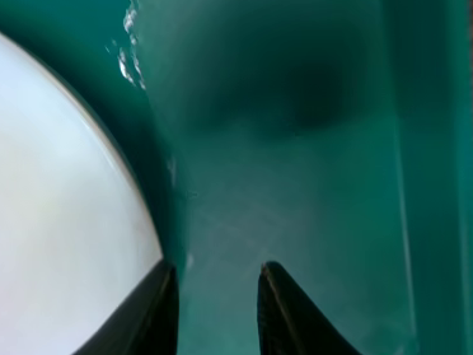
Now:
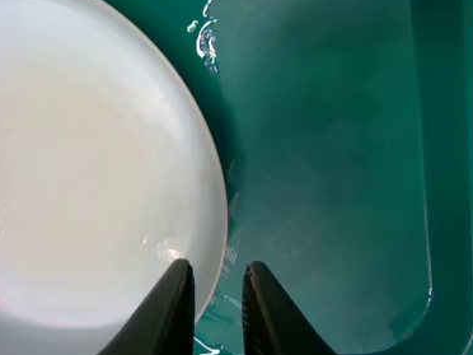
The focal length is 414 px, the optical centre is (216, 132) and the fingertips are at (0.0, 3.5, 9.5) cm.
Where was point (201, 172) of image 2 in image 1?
[135, 223]
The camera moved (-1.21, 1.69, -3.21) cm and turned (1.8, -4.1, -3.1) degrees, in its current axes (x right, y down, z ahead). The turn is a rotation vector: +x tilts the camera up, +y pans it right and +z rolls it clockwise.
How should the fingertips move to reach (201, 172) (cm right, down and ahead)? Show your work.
Match in image 1: (135, 223)
Lens distortion: small
Without the rotation = (135, 223) rotated by (-1.8, 4.1, 3.1) degrees = (160, 232)
Disparity in y = 232 - 172 = 60 px
Pixels from centre = 232 - 132 = 100 px
Depth = (focal length * move down - pixels from centre * move ahead) / disparity = (414 * 1.69 - 100 * (-3.21)) / 60 = (699.66 - (-321)) / 60 = 1020.66 / 60 = 17.0 cm
Right of the camera = (x - centre x) * depth / focal length = (201 - 216) * 17.0 / 414 = -0.6 cm
Down from the camera = (y - centre y) * depth / focal length = (172 - 132) * 17.0 / 414 = 1.6 cm
Offset = (right, down, depth) - fingertips = (-0.6, 1.6, 17.0) - (0.0, 3.5, 9.5) = (-0.6, -1.9, 7.5) cm
Between the fingers? no
